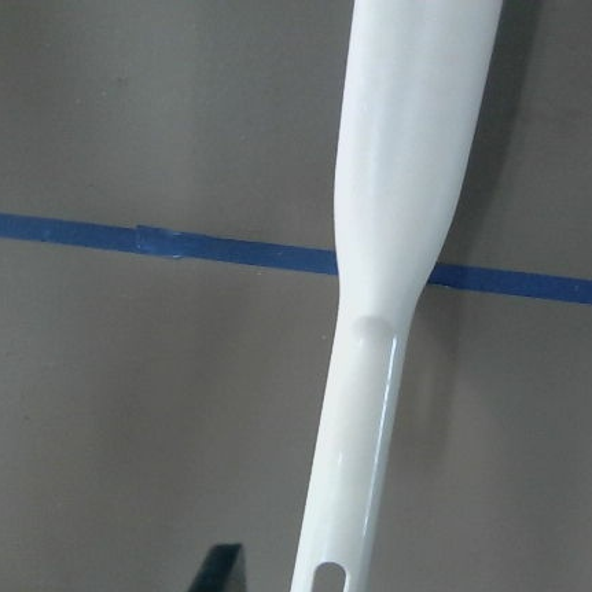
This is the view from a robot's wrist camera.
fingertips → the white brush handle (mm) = 129
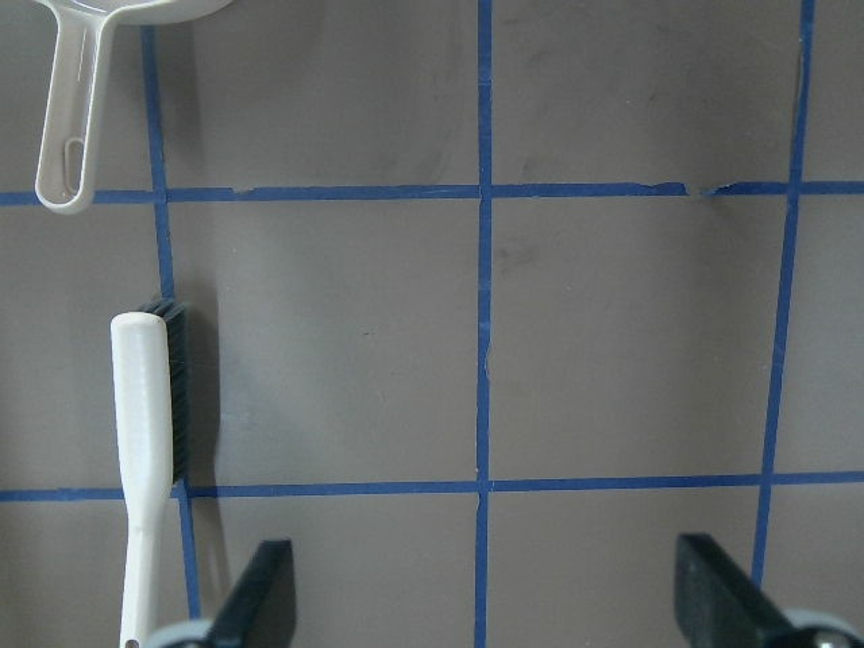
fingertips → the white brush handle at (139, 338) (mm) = 350
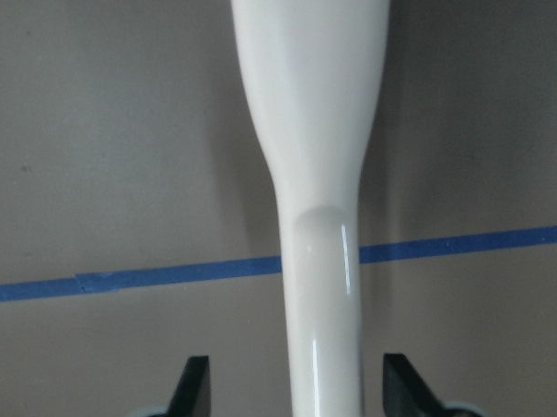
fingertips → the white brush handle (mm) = 115
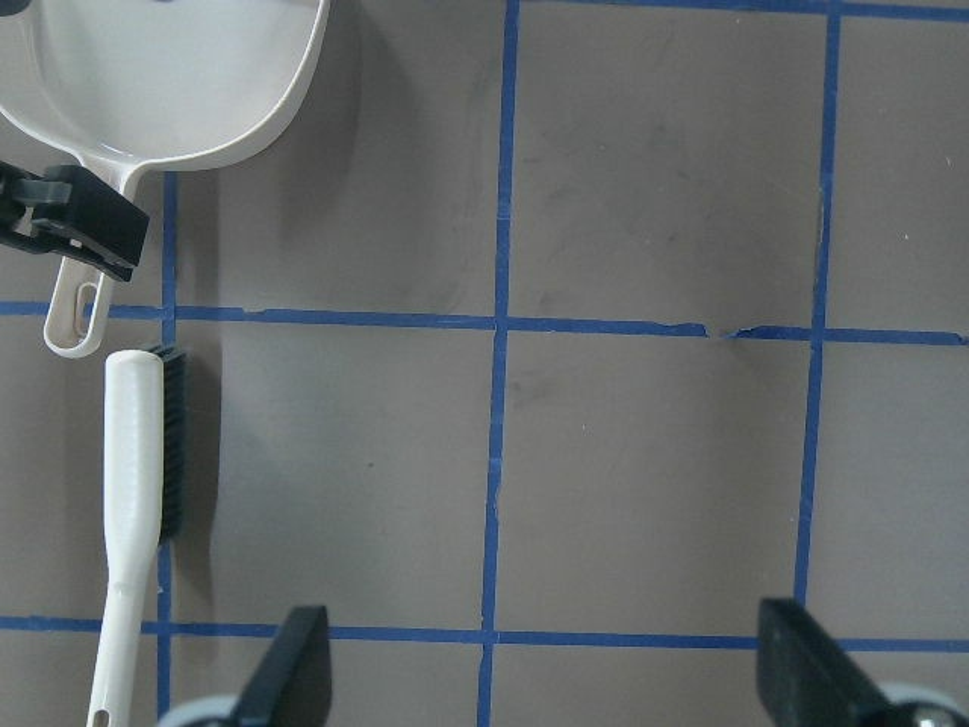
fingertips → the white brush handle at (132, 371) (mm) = 394
